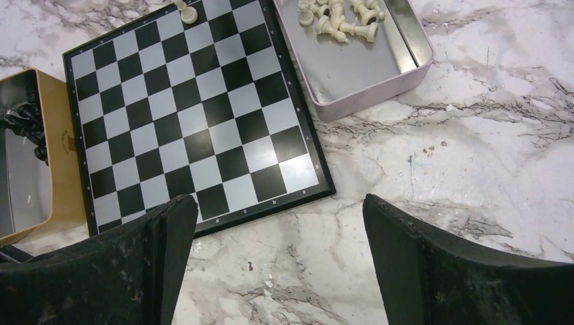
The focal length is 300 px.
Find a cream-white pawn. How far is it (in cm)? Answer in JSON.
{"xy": [323, 28], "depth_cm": 31.7}
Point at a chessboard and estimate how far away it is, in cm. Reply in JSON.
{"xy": [194, 123], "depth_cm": 32.7}
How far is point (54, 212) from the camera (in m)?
0.308
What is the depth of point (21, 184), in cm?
37.7
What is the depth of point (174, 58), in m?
0.346
